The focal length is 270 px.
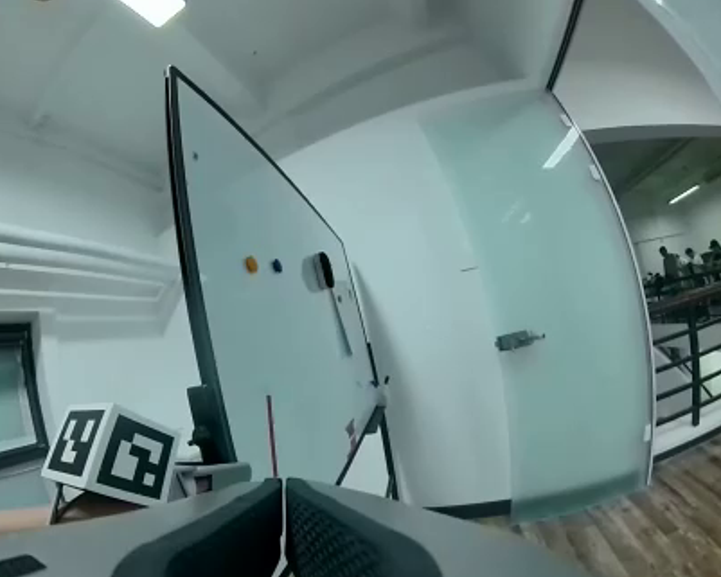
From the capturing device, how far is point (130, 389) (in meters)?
1.444

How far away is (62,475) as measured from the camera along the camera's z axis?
0.083 m

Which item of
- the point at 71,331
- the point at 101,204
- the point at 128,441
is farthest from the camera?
the point at 101,204

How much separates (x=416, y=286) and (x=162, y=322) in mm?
2060

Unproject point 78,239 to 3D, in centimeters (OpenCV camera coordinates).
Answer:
(-152.2, -37.1, 102.0)

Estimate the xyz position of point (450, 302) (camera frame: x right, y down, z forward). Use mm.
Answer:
(476, 67, 1479)

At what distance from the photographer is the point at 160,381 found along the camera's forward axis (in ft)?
5.700

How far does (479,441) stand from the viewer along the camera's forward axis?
133.1 cm

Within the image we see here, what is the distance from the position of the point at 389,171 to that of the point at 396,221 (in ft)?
1.066

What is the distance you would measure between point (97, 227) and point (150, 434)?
2.377 meters

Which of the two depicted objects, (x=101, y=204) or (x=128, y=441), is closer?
(x=128, y=441)

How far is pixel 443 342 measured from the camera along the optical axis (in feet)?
4.780

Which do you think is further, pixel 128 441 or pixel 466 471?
pixel 466 471

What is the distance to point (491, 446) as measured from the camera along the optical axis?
1.312 meters

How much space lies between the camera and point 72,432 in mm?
110

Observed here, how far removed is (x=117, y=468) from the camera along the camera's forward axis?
10.5 cm

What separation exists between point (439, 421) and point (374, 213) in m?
1.223
